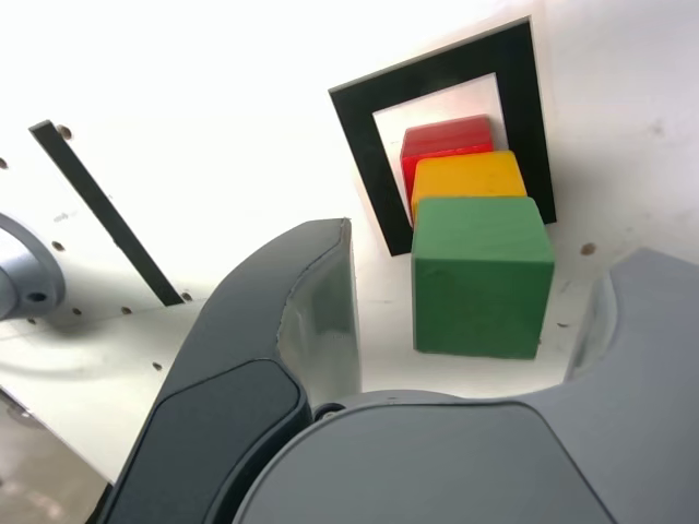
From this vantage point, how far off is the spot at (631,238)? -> Approx. 23.3 centimetres.
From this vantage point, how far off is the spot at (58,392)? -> Approx. 44.9 centimetres.
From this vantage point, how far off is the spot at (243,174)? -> Approx. 25.6 centimetres.
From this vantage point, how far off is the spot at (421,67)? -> Approx. 20.4 centimetres.
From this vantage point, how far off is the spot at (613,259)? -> Approx. 24.3 centimetres.
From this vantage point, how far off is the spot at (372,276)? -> Approx. 28.2 centimetres.
